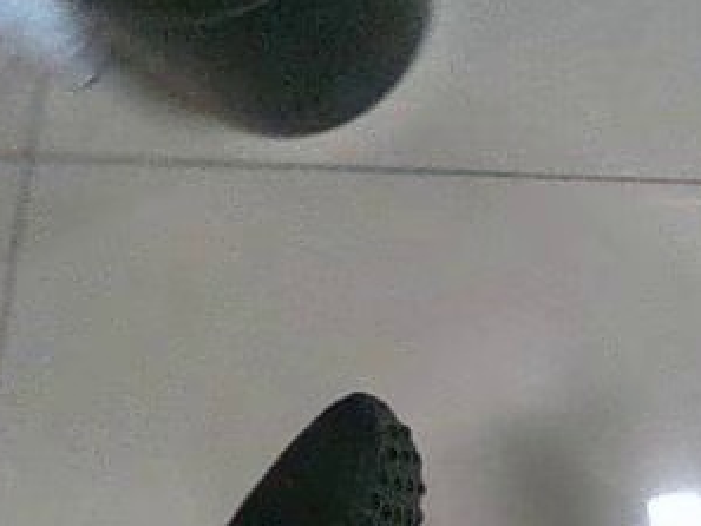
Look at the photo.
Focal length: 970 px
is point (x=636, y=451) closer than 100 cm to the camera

Yes

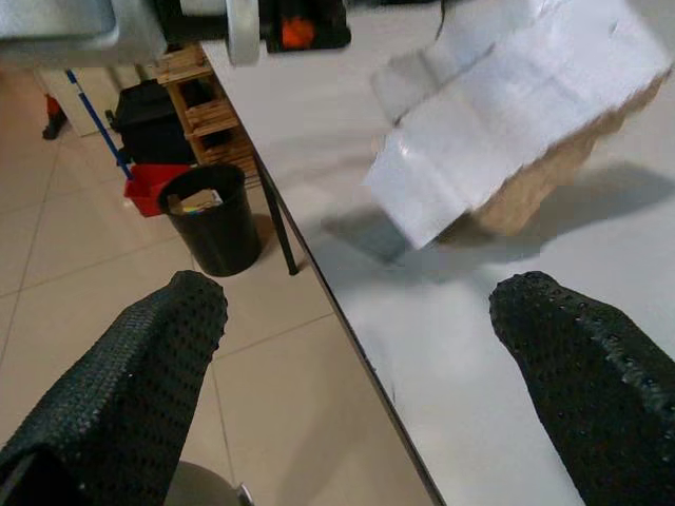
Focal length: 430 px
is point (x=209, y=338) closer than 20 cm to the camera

Yes

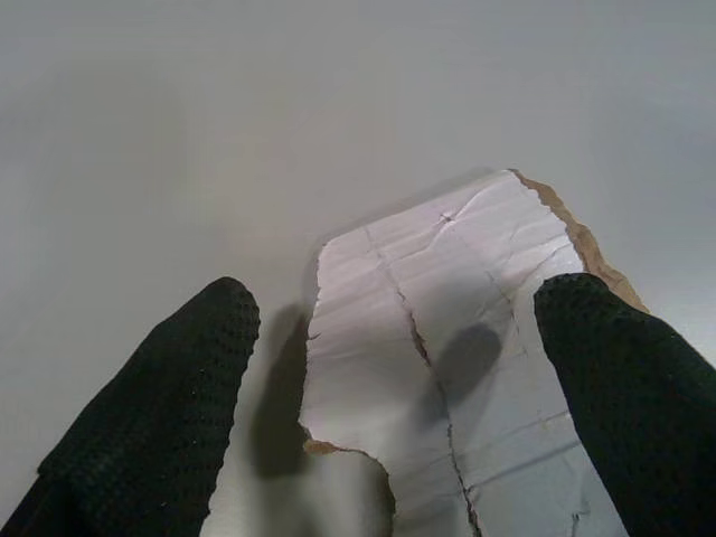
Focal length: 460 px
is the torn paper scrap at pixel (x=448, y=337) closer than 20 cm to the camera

Yes

